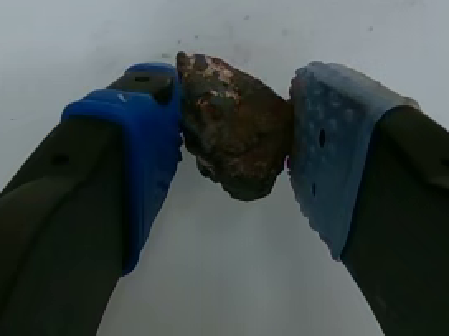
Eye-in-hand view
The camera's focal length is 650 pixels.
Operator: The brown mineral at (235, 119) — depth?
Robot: 13.1 centimetres.
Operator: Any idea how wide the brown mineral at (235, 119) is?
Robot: 2.3 centimetres.
